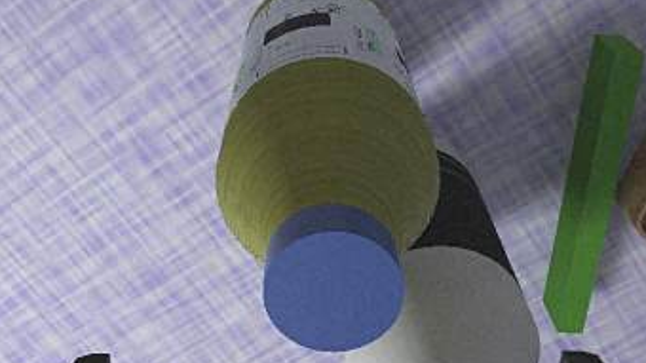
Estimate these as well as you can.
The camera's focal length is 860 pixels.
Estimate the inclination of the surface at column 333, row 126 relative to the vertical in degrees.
26
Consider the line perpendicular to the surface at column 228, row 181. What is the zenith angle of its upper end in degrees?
64
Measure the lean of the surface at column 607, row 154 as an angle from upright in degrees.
90
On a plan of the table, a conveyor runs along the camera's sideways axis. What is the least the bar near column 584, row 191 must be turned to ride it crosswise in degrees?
6
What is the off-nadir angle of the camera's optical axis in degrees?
25
